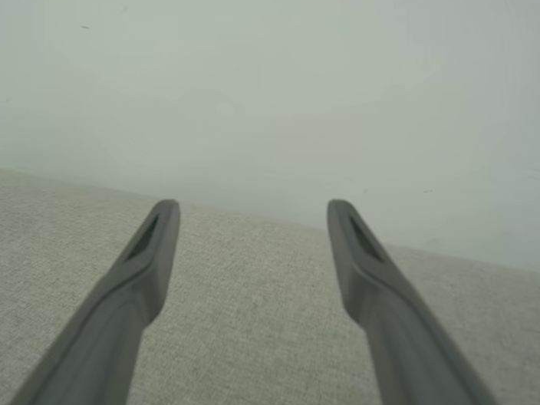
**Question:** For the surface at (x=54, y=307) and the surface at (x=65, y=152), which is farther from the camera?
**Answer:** the surface at (x=65, y=152)

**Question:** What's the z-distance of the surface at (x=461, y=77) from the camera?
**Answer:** 40.5cm

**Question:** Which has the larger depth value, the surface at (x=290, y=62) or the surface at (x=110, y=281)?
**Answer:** the surface at (x=290, y=62)

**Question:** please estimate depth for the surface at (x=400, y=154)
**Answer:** 45.9cm

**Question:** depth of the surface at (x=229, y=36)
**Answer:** 46.5cm

